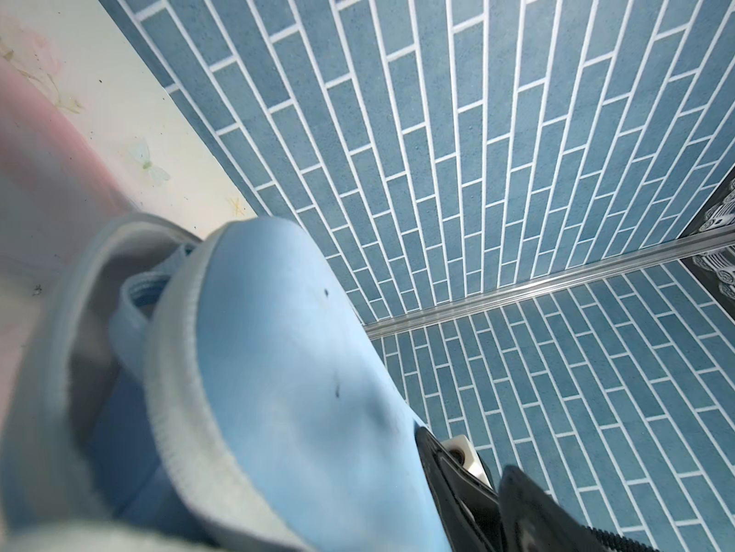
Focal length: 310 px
Distance of point (341, 221) from the lens? Roughly is fine.
56 centimeters
Distance of point (645, 329) from the lens? Roughly is fine.
67 centimeters
Distance of point (364, 238) from the lens? Roughly is fine.
60 centimeters
Distance of point (580, 272) from the lens? Roughly is fine.
76 centimeters
Distance of point (383, 24) from the lens? Roughly is fine.
37 centimeters
Distance of point (554, 89) from the lens? Roughly is fine.
44 centimeters
Give me the depth of point (637, 339). Roughly is fine.
67 centimeters
Not the pixel distance, the real one: how far is point (364, 238) from point (554, 89)? Roughly is fine.
35 centimeters
